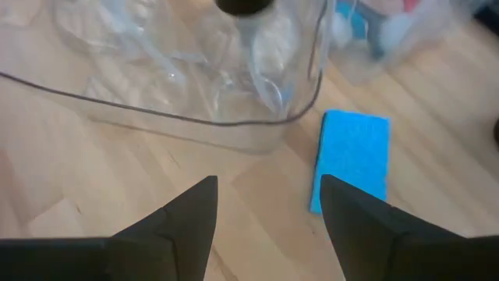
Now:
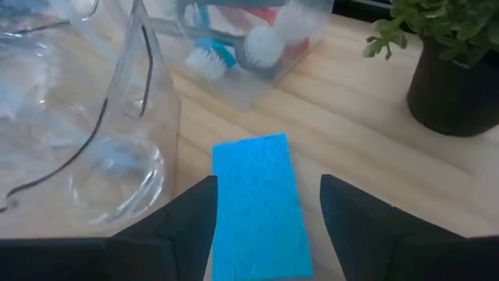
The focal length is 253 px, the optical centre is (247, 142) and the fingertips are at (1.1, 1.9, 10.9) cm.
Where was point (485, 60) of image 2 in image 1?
out of view
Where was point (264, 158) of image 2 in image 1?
[367, 136]
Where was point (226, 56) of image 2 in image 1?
[358, 28]
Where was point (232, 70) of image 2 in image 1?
[357, 44]
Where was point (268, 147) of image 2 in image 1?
[372, 127]
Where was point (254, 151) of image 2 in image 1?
[360, 126]
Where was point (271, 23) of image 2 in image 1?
[410, 8]
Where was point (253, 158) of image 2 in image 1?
[358, 132]
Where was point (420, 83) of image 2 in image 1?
out of view
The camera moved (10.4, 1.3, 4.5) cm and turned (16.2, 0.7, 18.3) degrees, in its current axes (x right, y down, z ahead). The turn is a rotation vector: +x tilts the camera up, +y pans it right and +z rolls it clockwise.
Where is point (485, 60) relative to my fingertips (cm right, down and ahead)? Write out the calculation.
Same point in image 1: out of view, so can't triangulate
Depth by eye ≈ 14.0 cm
Right of the camera = (x - centre x) * depth / focal length = (485 - 247) * 14.0 / 253 = 13.2 cm
Down from the camera = (y - centre y) * depth / focal length = (60 - 142) * 14.0 / 253 = -4.5 cm
Offset = (right, down, depth) - fingertips = (13.2, -4.5, 14.0) - (1.1, 1.9, 10.9) = (12.1, -6.4, 3.1) cm
Between the fingers? no
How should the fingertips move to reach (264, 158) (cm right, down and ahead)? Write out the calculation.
Same point in image 1: (367, 136)
Lens distortion: small
Without the rotation = (367, 136) rotated by (-16.2, -0.7, -18.3) degrees = (368, 170)
Shift in x = 368 - 264 = 104 px
Pixels from centre = 368 - 247 = 121 px
Depth = (focal length * move right - pixels from centre * move ahead) / shift = (253 * 10.4 - 121 * 4.5) / 104 = (2631.2 - 544.5) / 104 = 2086.7 / 104 = 20.1 cm
Right of the camera = (x - centre x) * depth / focal length = (264 - 247) * 20.1 / 253 = 1.4 cm
Down from the camera = (y - centre y) * depth / focal length = (158 - 142) * 20.1 / 253 = 1.3 cm
Offset = (right, down, depth) - fingertips = (1.4, 1.3, 20.1) - (1.1, 1.9, 10.9) = (0.3, -0.6, 9.2) cm
Between the fingers? no
